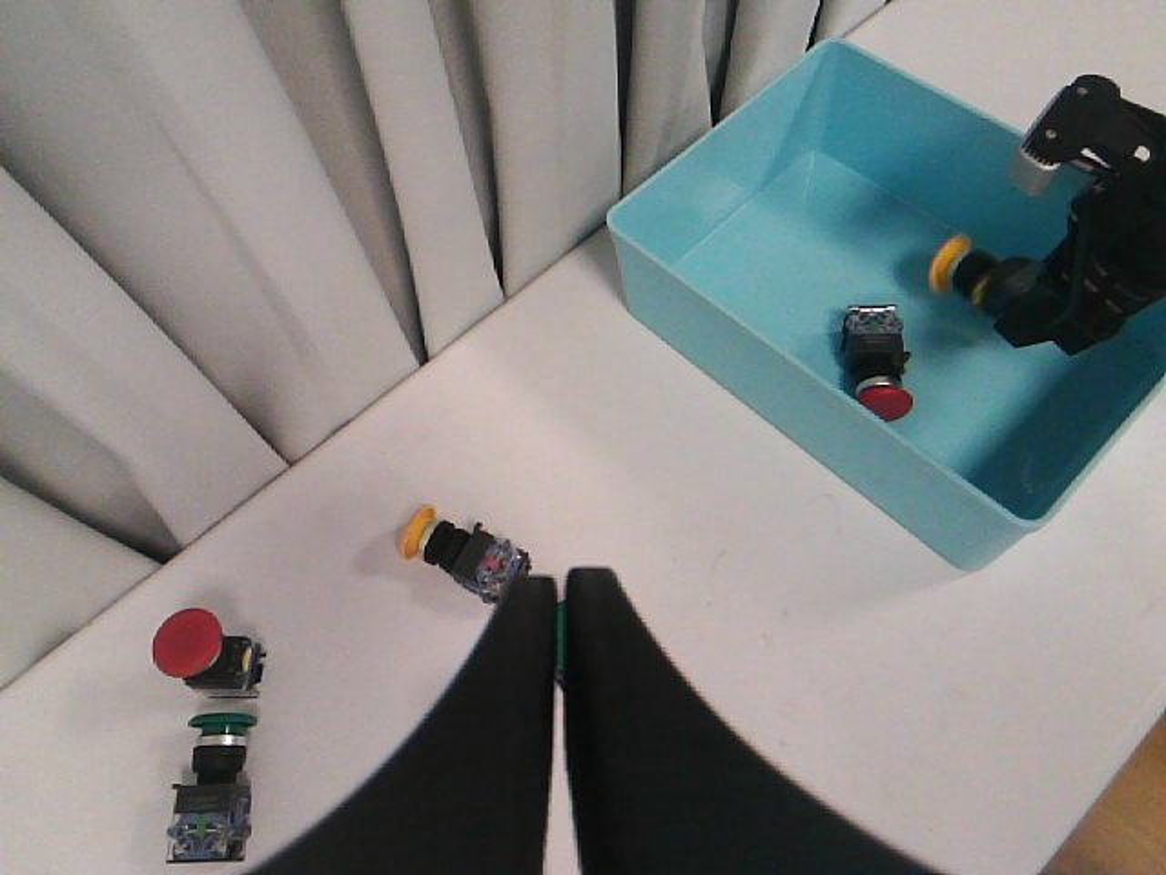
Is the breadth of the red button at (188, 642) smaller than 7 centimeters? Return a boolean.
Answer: true
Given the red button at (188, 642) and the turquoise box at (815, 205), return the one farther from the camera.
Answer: The turquoise box is further.
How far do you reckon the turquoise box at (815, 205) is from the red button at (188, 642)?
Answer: About 53.0 centimeters, straight-line.
